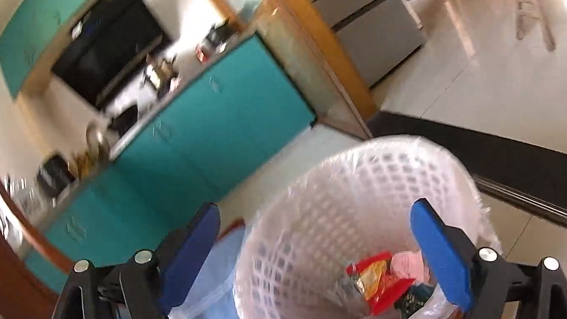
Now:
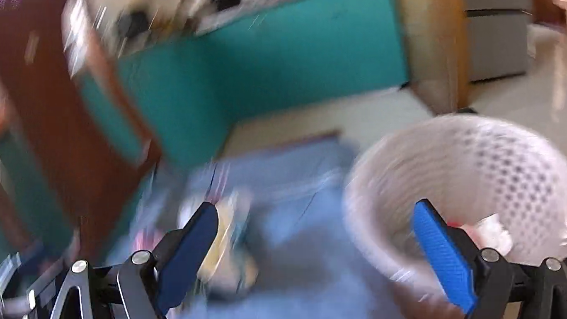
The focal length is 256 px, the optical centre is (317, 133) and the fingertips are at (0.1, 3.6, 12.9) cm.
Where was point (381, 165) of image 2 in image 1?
[268, 245]
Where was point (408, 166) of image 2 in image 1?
[301, 230]
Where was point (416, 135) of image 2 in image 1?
[292, 199]
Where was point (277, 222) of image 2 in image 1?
out of view
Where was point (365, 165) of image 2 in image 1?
[244, 257]
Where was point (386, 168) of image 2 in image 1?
[276, 244]
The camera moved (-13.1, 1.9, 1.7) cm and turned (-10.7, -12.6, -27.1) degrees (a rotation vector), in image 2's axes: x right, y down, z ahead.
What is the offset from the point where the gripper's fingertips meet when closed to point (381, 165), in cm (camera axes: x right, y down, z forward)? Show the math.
In image 1: (268, 245)
Lens distortion: too large to triangulate
Depth by eye ≈ 32.2 cm
Right of the camera ≈ 8.2 cm
Down from the camera ≈ 4.2 cm
From the fingertips = (right, down, depth) - fingertips = (8.2, 4.2, 32.2) - (0.1, 3.6, 12.9) = (8.1, 0.6, 19.3) cm
Would closing now pinch that exact spot? no
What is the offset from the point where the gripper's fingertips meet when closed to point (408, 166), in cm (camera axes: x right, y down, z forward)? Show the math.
In image 1: (301, 230)
Lens distortion: too large to triangulate
Depth by eye ≈ 36.1 cm
Right of the camera ≈ 13.5 cm
Down from the camera ≈ 5.0 cm
From the fingertips = (right, down, depth) - fingertips = (13.5, 5.0, 36.1) - (0.1, 3.6, 12.9) = (13.4, 1.4, 23.2) cm
Would closing now pinch that exact spot? no
